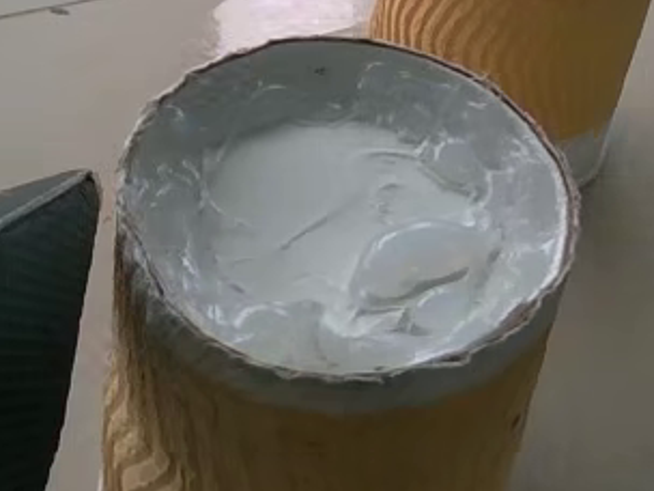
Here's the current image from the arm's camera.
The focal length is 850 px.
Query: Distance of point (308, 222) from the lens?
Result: 9.5 cm
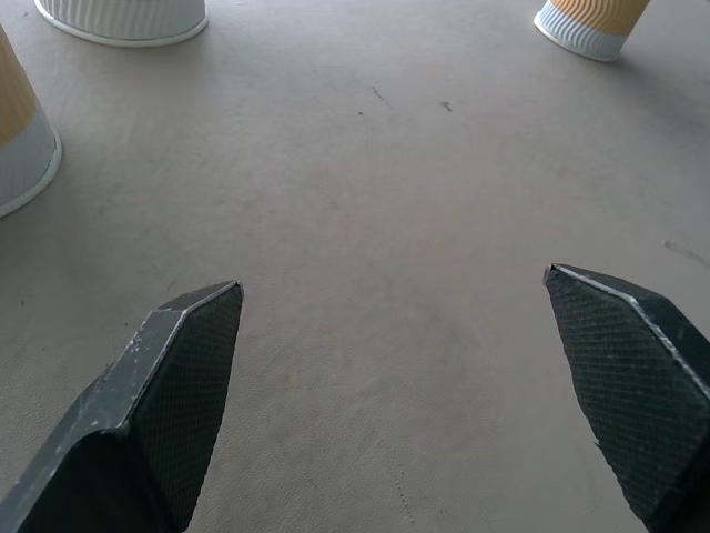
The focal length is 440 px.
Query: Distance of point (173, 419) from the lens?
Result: 6.6 cm
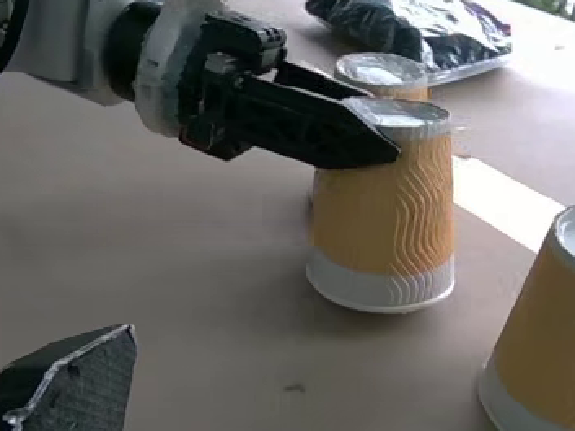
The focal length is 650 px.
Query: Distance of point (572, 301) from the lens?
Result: 21.5 cm
